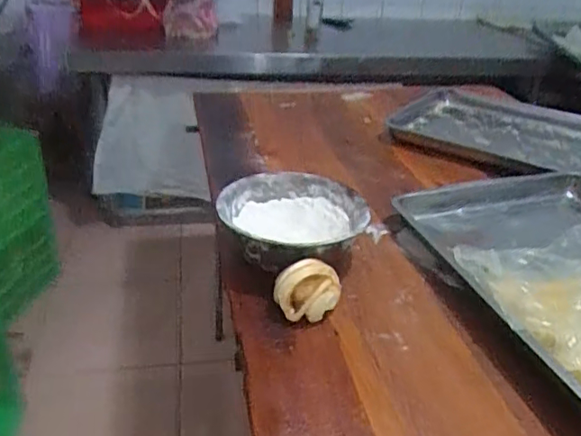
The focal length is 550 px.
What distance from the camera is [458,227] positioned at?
1018mm

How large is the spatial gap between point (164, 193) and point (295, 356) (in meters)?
1.660

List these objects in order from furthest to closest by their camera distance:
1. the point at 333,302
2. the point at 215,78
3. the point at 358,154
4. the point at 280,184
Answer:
the point at 215,78
the point at 358,154
the point at 280,184
the point at 333,302

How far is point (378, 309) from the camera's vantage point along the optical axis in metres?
0.752

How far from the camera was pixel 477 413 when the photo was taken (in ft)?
1.975

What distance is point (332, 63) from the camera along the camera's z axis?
2.101m

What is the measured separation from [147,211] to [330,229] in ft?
5.311

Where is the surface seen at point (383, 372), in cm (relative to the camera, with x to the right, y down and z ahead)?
(11.0, 18.2, 64.9)

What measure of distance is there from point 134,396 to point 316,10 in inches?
71.86

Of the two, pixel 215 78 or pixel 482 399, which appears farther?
pixel 215 78

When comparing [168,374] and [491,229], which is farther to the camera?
[168,374]

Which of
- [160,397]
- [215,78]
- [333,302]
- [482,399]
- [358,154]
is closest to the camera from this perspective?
[482,399]

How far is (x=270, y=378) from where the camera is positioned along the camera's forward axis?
0.636 m

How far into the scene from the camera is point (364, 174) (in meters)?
1.266

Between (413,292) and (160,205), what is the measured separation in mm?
1695

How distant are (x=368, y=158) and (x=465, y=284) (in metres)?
0.566

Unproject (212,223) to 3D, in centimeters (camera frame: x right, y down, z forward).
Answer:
(-32.7, 2.4, 229.0)

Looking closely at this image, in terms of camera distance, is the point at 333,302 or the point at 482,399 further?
the point at 333,302

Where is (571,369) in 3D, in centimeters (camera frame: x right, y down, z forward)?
(31.1, 16.8, 60.8)

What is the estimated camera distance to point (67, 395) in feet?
4.744

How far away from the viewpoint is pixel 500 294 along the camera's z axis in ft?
2.398

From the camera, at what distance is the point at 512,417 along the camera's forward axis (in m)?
0.594

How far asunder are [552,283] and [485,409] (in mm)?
220
